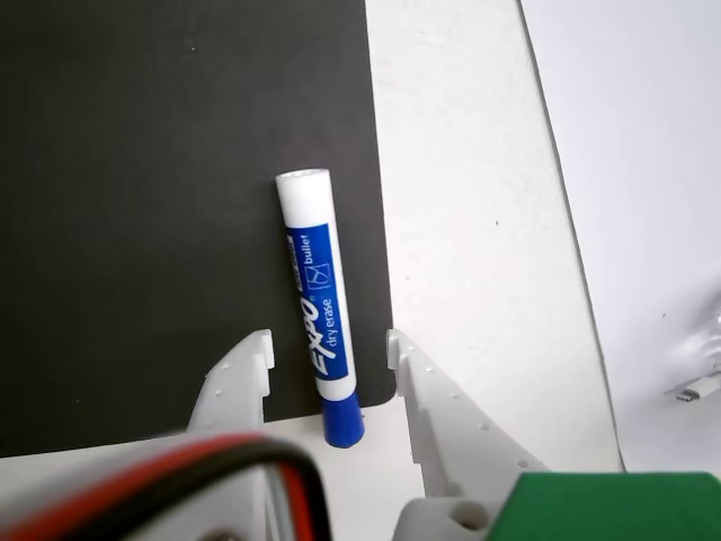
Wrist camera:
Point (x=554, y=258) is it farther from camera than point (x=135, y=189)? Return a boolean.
true

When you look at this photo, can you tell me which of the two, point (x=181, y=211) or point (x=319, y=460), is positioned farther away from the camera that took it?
Looking at point (x=181, y=211) and point (x=319, y=460), the one further back is point (x=319, y=460).

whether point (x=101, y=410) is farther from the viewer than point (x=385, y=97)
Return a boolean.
true

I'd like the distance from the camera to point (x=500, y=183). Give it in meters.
The z-distance from the camera to point (x=500, y=183) is 0.150 m.

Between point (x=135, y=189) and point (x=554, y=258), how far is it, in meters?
The estimated distance from point (x=135, y=189) to point (x=554, y=258) is 0.161 m.

